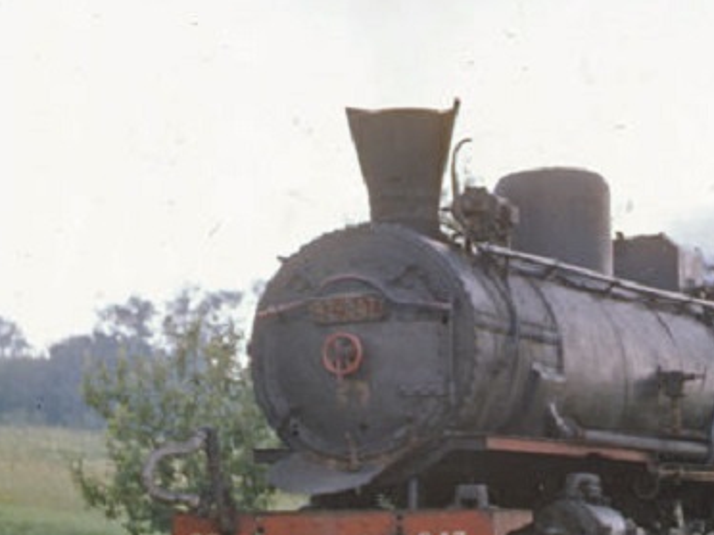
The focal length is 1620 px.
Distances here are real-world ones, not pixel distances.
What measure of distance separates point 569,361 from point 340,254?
6.34 ft

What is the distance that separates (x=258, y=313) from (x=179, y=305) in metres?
50.3

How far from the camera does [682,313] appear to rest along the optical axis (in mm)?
14573

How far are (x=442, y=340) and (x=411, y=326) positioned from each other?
295 mm

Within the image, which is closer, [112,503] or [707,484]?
[707,484]

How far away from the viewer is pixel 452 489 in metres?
12.1

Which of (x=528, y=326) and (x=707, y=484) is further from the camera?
(x=707, y=484)

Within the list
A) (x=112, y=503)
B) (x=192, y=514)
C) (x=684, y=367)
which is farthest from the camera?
(x=112, y=503)

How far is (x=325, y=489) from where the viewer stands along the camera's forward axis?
11540 millimetres

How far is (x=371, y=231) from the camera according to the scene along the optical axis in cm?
1201

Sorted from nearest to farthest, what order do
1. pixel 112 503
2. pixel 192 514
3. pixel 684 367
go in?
pixel 192 514, pixel 684 367, pixel 112 503

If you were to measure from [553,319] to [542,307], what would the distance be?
5.4 inches

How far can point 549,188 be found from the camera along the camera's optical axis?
13775 millimetres

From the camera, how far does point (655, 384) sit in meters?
13.3

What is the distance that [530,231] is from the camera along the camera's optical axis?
45.4ft

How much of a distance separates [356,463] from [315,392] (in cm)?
66

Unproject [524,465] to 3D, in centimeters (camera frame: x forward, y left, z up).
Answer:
(1213, -127, -149)

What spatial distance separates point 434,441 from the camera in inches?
450

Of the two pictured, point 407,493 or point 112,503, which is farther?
point 112,503

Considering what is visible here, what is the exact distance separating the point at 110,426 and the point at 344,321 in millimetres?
12127

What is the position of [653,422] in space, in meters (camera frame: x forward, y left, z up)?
(13.35, -2.47, -1.30)

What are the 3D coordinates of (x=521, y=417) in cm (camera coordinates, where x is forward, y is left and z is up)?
(1195, -122, -111)

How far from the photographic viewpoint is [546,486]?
12398 millimetres
